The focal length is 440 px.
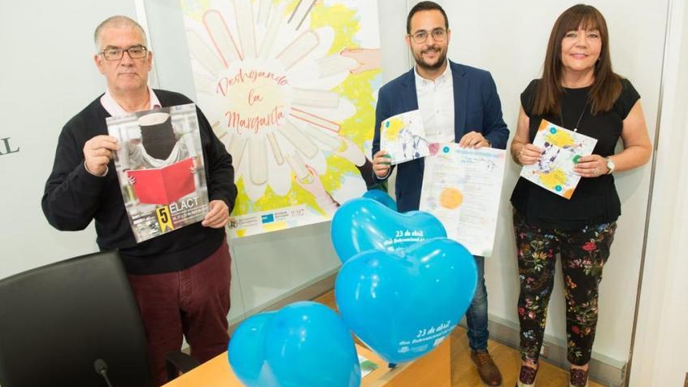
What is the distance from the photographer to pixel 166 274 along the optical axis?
5.33 ft

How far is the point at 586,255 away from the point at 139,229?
65.5 inches

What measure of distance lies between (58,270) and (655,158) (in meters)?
2.16

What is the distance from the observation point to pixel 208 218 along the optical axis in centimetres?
162

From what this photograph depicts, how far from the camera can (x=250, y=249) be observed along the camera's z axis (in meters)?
2.69

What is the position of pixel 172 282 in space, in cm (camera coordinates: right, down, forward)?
(-64, 33, 163)

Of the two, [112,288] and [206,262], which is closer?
[112,288]

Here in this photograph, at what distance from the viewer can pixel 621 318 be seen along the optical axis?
2001mm

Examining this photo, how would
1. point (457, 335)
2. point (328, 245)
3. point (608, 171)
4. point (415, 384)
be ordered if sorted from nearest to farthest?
point (415, 384), point (608, 171), point (457, 335), point (328, 245)

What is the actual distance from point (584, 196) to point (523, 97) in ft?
1.52

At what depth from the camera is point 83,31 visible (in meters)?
1.90

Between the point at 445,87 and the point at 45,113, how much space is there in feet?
5.50

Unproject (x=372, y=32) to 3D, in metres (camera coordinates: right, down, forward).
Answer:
(0.13, -0.76, 2.08)

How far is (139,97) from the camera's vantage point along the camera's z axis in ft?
5.09

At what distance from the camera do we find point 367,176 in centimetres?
216

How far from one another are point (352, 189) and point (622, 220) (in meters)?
1.21

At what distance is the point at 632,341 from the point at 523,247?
0.69 m

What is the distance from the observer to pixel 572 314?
186cm

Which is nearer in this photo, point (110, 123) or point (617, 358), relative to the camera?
point (110, 123)

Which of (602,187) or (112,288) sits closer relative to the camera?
(112,288)

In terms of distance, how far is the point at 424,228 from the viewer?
1.03 metres

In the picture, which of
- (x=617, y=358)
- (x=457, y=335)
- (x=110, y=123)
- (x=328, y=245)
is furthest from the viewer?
(x=328, y=245)

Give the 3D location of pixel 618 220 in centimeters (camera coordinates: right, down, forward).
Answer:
(119, 12, 191)
